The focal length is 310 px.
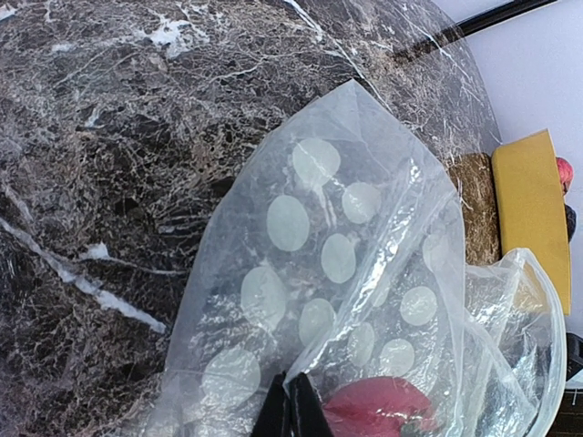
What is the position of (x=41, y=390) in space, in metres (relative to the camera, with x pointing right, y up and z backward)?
(-0.092, -0.065, -0.081)

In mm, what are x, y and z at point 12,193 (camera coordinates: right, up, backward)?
(-102, 10, -86)

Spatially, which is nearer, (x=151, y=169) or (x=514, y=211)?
(x=151, y=169)

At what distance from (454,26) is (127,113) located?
2.278 feet

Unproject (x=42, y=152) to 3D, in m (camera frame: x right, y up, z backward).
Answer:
(-0.094, 0.026, -0.095)

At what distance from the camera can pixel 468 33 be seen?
60.4 centimetres

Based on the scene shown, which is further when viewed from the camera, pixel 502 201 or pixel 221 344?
pixel 502 201

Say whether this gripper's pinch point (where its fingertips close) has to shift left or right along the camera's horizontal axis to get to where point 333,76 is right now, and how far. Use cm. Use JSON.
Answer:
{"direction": "right", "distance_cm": 3.4}

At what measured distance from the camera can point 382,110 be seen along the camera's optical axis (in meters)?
0.235

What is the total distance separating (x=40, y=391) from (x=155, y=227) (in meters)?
0.085

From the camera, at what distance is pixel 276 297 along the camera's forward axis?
5.74 inches

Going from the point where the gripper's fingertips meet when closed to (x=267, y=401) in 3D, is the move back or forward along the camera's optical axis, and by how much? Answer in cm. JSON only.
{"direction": "back", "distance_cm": 1.9}

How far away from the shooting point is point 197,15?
145mm

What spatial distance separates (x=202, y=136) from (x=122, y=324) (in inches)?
3.58

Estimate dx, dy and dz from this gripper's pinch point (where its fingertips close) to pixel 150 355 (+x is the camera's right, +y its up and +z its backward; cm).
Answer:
(-5.7, -0.1, -1.9)

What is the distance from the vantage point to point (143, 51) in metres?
0.125

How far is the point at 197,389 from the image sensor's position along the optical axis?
0.392ft

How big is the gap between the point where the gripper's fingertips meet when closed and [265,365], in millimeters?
45

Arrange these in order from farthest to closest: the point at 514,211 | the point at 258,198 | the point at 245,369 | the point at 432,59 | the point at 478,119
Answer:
1. the point at 478,119
2. the point at 514,211
3. the point at 432,59
4. the point at 258,198
5. the point at 245,369

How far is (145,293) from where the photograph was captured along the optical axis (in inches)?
4.54

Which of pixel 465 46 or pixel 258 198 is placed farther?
pixel 465 46

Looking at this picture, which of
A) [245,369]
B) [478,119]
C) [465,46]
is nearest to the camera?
[245,369]

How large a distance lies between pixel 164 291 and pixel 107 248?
0.097 feet

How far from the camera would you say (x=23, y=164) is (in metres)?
0.090

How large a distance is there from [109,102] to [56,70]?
0.031 m

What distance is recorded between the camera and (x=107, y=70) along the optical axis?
114mm

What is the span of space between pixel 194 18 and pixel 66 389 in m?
0.189
